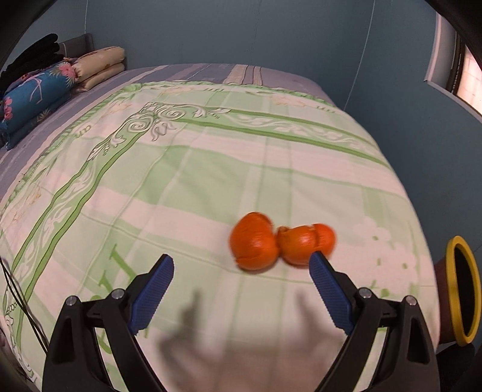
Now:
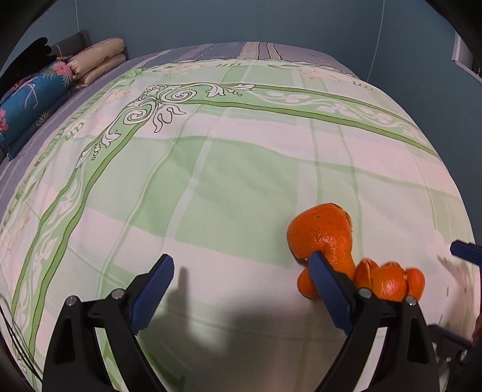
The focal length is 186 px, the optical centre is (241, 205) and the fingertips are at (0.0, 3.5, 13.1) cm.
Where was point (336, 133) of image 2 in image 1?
[285, 147]
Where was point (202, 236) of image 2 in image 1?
[180, 204]
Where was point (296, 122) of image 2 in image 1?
[255, 139]
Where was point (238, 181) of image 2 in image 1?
[206, 175]
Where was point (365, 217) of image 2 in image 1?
[295, 203]
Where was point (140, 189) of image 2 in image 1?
[141, 177]
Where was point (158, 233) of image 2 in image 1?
[152, 202]
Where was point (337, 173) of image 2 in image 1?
[277, 173]
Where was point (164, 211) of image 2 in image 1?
[156, 190]
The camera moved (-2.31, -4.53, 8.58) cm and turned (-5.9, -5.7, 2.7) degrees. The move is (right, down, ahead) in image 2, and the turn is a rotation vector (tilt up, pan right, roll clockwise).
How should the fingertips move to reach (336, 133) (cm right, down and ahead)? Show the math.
Match in image 1: (285, 147)
Lens distortion: too large to triangulate
Depth by eye ≈ 21.5 cm
Right of the camera ≈ 13.0 cm
Down from the camera ≈ -9.7 cm
From the fingertips = (right, down, depth) − fingertips = (13.0, -9.7, 21.5) − (0.0, 3.5, 13.1) = (13.0, -13.2, 8.4) cm
Between the fingers? no
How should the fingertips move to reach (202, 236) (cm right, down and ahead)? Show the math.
Match in image 1: (180, 204)
Lens distortion: small
With the camera's turn undone = (180, 204) rotated by (5.9, 5.7, -2.7) degrees = (199, 187)
Shift in y = 187 − 236 = -49 px
Pixels from centre = 187 − 205 = -18 px
Depth = (focal length × move down − pixels from centre × move ahead) / shift = (186 × (-4.53) − (-18) × 8.58) / (-49) = (-842.58 − (-154.44)) / (-49) = -688.14 / (-49) = 14.0 cm
Right of the camera = (x − centre x) × depth / focal length = (202 − 241) × 14.0 / 186 = -2.9 cm
Down from the camera = (y − centre y) × depth / focal length = (236 − 205) × 14.0 / 186 = 2.3 cm
From the fingertips = (right, down, depth) − fingertips = (-2.9, 2.3, 14.0) − (0.0, 3.5, 13.1) = (-2.9, -1.2, 0.9) cm
Between the fingers? maybe
